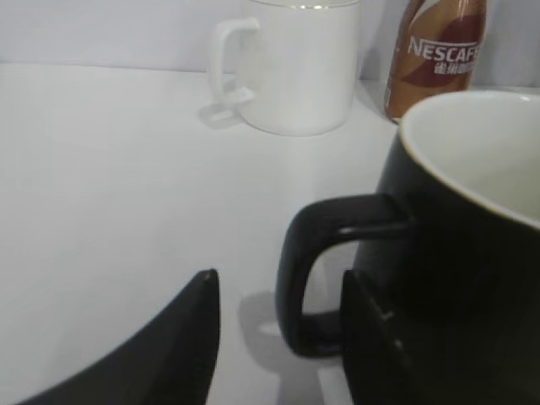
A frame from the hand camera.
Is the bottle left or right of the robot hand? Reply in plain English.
Horizontally, the bottle is offset from the gripper to the right.
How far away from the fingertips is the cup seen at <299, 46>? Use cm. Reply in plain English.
From the fingertips, the distance to the cup seen at <299, 46> comes to 18.8 centimeters.
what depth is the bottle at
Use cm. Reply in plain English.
From the viewpoint of this photo, the bottle is 27.3 centimeters away.
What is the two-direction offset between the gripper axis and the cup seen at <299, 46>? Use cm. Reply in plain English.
The sideways and vertical offset from the gripper's axis to the cup seen at <299, 46> is 1.5 centimeters to the right and 6.2 centimeters up.
